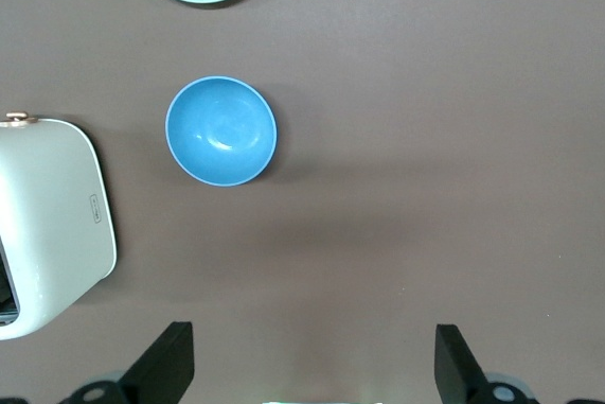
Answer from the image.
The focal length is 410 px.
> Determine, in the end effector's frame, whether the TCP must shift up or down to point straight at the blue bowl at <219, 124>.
up
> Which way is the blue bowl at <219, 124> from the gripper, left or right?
left
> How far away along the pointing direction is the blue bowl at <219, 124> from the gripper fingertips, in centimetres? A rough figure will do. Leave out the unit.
38
